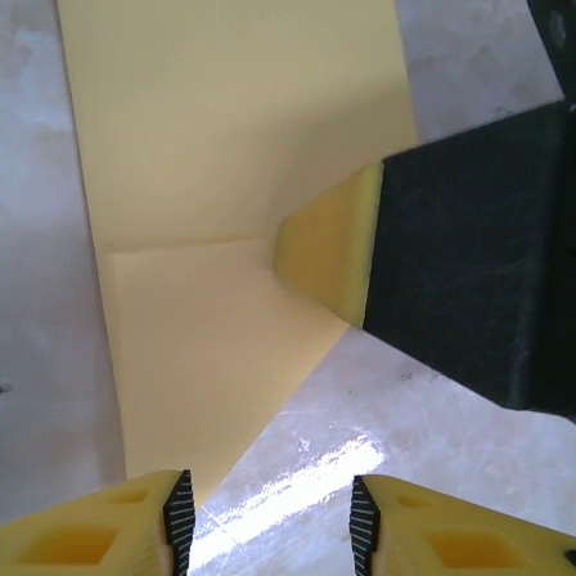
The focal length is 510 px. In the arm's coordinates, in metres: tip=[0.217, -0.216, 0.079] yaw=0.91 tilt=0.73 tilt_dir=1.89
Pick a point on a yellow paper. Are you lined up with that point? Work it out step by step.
Yellow paper: pixel (221, 109)
Spot straight below the gripper: (173, 450)
Error right in the image ≈ 0.012 m
Error up in the image ≈ 0.112 m
Image right, in the arm's axes = (cos(yaw), sin(yaw)) = (cos(0.91), sin(0.91)) = (0.614, 0.790)
Image up, in the arm's axes = (-sin(yaw), cos(yaw)) = (-0.790, 0.614)
Move = error right * image right + error up * image up = 0.012 * (0.614, 0.790) + 0.112 * (-0.790, 0.614) = (-0.081, 0.078) m
Goal = tip + move = (0.217, -0.216) + (-0.081, 0.078) = (0.136, -0.138) m
Length of the move = sqrt((-0.081)^2 + 0.078^2) = 0.112 m
Lined up (within 0.02 m)? 0.112 >= 0.02, so no
